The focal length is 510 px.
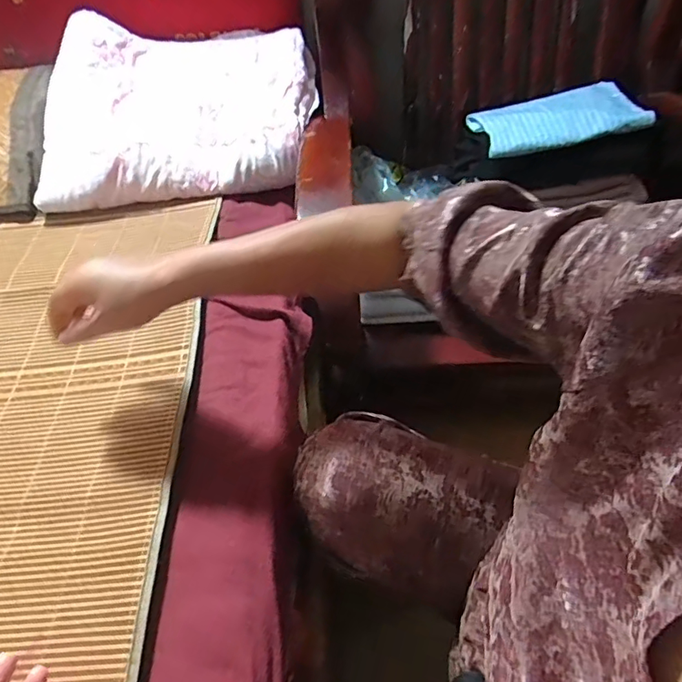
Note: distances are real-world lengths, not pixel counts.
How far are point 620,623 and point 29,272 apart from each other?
31.59 inches

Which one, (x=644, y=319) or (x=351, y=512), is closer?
(x=644, y=319)

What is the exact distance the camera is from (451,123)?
3.966 feet

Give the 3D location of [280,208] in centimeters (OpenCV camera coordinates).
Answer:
(-9.3, -20.3, 78.1)

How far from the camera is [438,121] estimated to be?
120.5cm

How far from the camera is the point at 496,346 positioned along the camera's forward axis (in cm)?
39.8

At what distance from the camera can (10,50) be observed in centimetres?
96.3

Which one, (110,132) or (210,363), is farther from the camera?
(110,132)

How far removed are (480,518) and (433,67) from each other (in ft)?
2.996

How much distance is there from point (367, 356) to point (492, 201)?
1.269 feet

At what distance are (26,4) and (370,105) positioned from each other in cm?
69.1

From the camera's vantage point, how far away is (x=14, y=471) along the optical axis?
54.2cm

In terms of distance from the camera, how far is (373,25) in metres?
0.961

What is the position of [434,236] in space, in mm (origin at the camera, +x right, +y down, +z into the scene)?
(69, -77, 376)

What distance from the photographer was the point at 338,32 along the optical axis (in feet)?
2.981

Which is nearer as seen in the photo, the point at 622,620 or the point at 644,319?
the point at 644,319

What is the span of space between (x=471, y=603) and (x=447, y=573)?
2.77 inches

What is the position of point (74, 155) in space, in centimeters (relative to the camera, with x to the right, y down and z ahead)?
(-42.2, -29.3, 80.5)

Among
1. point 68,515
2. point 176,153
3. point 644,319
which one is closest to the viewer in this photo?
point 644,319

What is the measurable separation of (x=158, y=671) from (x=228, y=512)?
137 mm

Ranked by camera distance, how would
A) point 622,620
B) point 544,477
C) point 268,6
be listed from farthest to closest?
point 268,6 → point 544,477 → point 622,620

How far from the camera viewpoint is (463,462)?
0.515 metres

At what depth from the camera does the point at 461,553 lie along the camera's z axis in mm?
486
